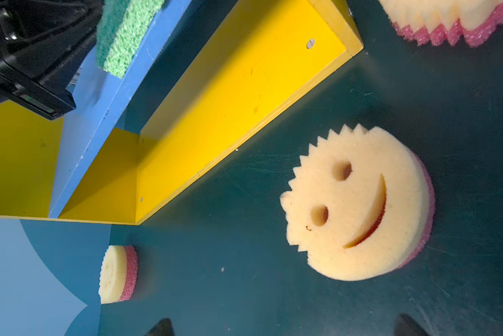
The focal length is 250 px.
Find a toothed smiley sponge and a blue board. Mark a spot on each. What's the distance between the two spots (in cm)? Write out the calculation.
Toothed smiley sponge: at (358, 200), depth: about 16.5 cm
Blue board: at (103, 93), depth: about 25.6 cm
Difference in the image plane: about 25.4 cm
Depth difference = 25.6 - 16.5 = 9.1 cm
Total distance = sqrt(difference in the image plane^2 + depth difference^2) = sqrt(25.4^2 + 9.1^2) = 27.0 cm
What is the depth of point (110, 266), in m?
0.484
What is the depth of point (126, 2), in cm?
16.2
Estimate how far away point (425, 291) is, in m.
0.164
